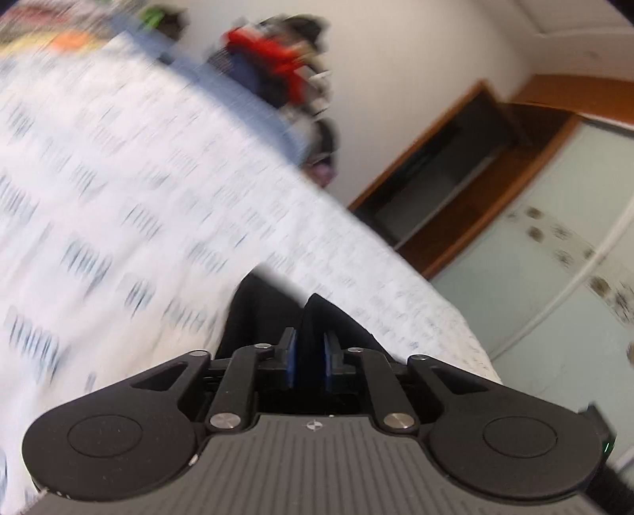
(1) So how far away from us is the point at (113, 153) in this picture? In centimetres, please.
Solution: Along the camera's viewing axis, the point at (113, 153) is 21.7 cm out.
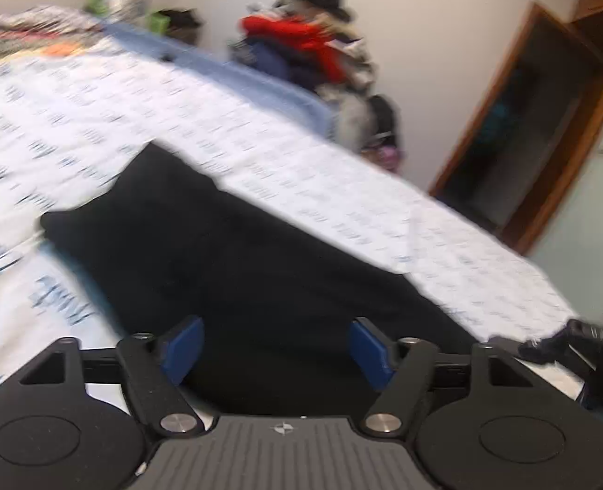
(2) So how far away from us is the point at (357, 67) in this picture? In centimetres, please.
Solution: Along the camera's viewing axis, the point at (357, 67) is 198.7 cm out.
